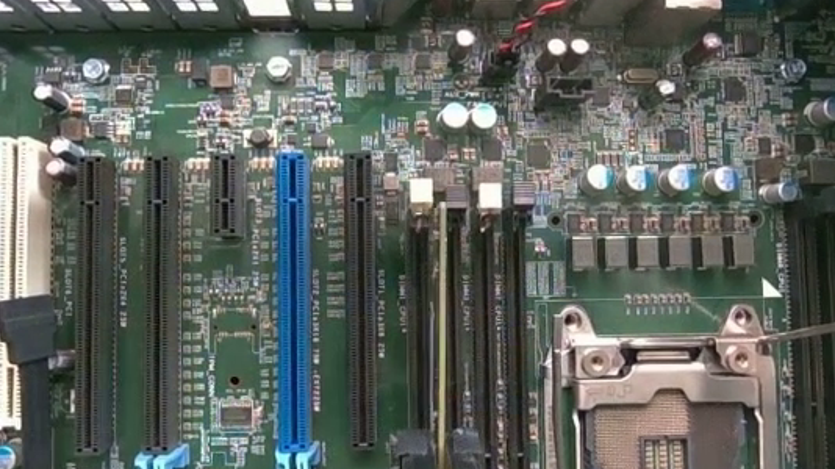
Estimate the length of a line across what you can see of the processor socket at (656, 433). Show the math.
True size ~ 6.6 cm
Opposite edges: (576, 434), (778, 432)
Size in the image = sqrt((778 - 576)**2 + (434 - 432)**2) = 202 px
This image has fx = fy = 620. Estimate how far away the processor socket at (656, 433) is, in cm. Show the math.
Depth = focal length * true size / size in the image = 620 * 6.6 / 202 = 20.3 cm
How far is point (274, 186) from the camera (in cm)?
19.7
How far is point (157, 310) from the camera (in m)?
0.189
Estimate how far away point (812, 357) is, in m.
0.199
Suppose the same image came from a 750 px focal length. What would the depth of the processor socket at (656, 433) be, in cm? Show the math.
Depth = focal length * true size / size in the image = 750 * 6.6 / 202 = 24.5 cm
